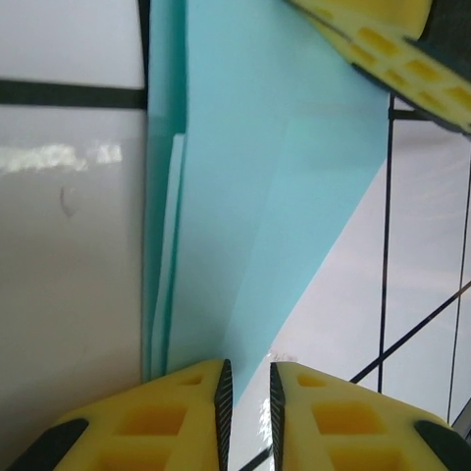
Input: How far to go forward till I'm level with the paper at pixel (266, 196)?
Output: 2.7 cm in the pointing direction.
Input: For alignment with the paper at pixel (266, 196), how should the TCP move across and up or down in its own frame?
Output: Shift 0.4 cm right and 3.7 cm up.
